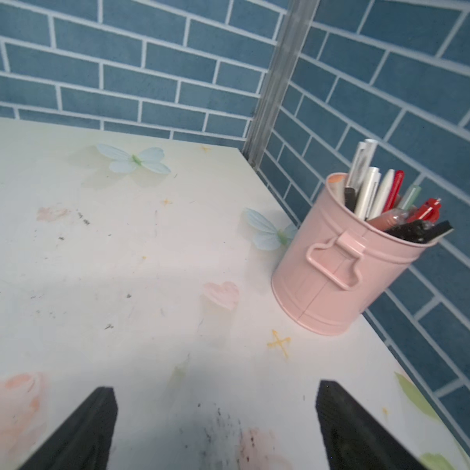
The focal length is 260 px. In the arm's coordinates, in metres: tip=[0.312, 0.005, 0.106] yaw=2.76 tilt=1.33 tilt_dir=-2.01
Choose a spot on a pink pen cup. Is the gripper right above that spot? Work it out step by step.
Pink pen cup: at (343, 261)
Going straight down, the gripper lands at: (168, 462)
Error right in the image ≈ 0.114 m
Error up in the image ≈ 0.110 m
Image right, in the arm's axes = (cos(yaw), sin(yaw)) = (cos(2.76), sin(2.76)) = (-0.928, 0.372)
Image up, in the arm's axes = (-sin(yaw), cos(yaw)) = (-0.372, -0.928)
Move = error right × image right + error up × image up = 0.114 × (-0.928, 0.372) + 0.110 × (-0.372, -0.928) = (-0.147, -0.060) m
Target = tip + move = (0.312, 0.005) + (-0.147, -0.060) = (0.165, -0.055) m
Distance to move = √((-0.147)² + (-0.060)²) = 0.159 m
Lined up (within 0.02 m)? 0.159 ≥ 0.02, so no
